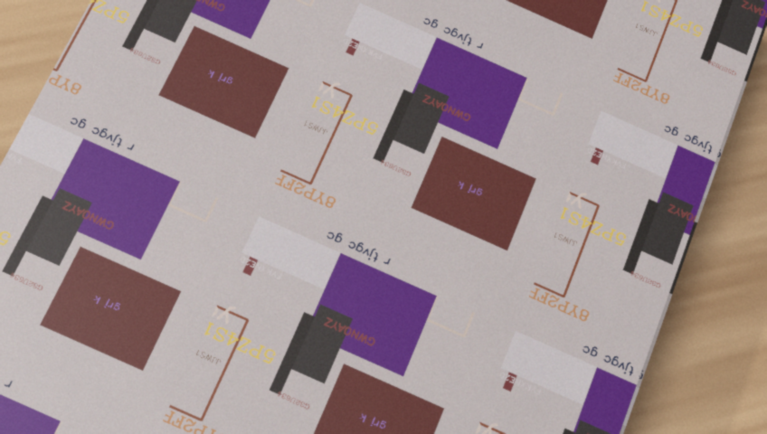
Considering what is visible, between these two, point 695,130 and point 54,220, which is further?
point 695,130

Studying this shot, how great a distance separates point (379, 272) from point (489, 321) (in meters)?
0.03

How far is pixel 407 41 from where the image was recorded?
0.53 metres

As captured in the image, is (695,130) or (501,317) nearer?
(501,317)

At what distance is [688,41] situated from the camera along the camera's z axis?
0.55 m

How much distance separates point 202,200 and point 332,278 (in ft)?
0.12

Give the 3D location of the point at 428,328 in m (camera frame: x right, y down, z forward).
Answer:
(0.010, 0.026, 0.500)

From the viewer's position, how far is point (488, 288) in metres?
0.51

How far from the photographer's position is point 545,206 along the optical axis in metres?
0.52

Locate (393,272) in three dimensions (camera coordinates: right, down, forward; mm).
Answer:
(2, 13, 505)

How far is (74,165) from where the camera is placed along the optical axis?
1.640ft

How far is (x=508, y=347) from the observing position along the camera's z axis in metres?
0.50

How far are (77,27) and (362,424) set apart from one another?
0.390 feet

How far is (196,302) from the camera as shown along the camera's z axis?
0.49 metres

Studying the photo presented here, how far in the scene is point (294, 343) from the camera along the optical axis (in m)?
0.49

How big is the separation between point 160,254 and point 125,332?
0.02 meters

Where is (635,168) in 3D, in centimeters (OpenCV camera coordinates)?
(6.2, -1.2, 53.1)

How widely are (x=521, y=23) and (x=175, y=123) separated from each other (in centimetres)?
9.4

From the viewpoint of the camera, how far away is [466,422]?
1.615ft

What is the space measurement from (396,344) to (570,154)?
2.75 inches
